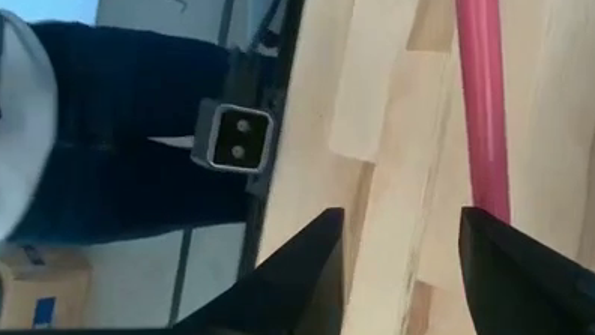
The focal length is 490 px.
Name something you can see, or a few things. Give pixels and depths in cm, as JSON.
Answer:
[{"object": "striped sleeve", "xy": [5, 75], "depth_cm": 63.5}]

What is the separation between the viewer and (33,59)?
0.66 meters

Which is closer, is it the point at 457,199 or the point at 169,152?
the point at 457,199

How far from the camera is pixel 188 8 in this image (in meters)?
2.06

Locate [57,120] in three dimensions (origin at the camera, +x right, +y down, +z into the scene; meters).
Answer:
(-0.313, -0.063, 0.685)

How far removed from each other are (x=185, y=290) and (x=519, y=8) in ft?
6.42

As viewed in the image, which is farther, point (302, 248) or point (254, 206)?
point (254, 206)

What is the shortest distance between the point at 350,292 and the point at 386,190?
0.07 meters

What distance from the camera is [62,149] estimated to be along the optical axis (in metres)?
0.70

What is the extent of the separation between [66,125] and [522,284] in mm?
713

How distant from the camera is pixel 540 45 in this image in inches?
8.79

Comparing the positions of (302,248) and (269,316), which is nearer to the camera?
(269,316)

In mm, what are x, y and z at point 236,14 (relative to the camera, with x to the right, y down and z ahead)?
(-215, -557, 1787)

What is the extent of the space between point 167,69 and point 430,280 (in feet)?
1.98

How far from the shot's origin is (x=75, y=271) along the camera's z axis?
8.311 ft

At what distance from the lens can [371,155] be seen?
0.981ft

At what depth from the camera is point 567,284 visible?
0.07 metres

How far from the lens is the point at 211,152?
1.110 feet
